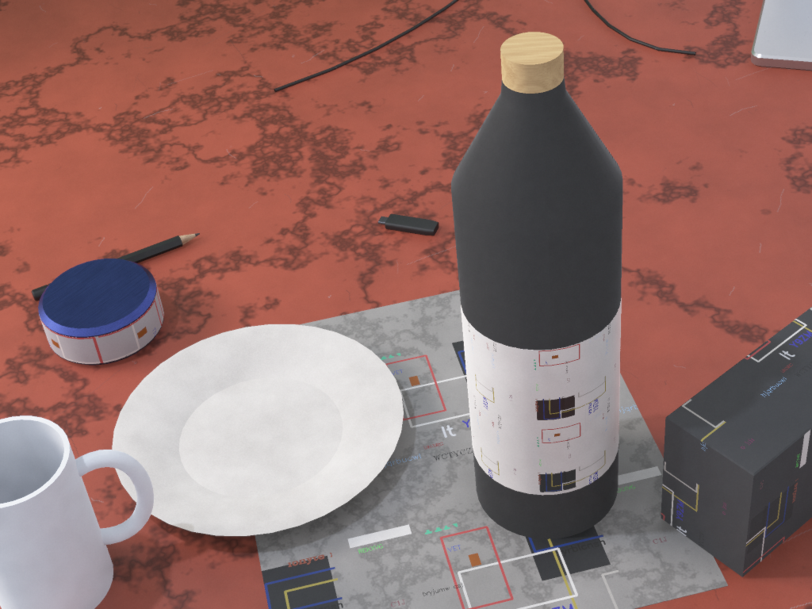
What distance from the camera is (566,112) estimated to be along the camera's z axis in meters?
0.67

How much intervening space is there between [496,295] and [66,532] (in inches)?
10.97

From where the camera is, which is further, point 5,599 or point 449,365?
point 449,365

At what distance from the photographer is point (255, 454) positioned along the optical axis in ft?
2.96

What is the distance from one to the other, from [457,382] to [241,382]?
0.15 meters

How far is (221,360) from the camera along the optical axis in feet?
3.15

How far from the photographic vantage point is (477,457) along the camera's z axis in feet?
2.71

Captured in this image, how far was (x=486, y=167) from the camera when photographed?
2.251ft

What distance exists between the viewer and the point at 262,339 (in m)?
0.97

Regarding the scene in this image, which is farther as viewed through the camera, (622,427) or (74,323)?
(74,323)

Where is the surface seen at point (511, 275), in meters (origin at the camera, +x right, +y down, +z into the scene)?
(0.053, -0.015, 0.702)

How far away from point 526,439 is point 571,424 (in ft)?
0.09

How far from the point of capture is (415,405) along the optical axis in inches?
36.53

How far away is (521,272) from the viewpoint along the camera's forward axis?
0.70 m

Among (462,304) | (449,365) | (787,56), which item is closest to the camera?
(462,304)

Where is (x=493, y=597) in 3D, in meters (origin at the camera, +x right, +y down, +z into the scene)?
(0.051, 0.170, 0.804)

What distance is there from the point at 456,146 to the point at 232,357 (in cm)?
30.1
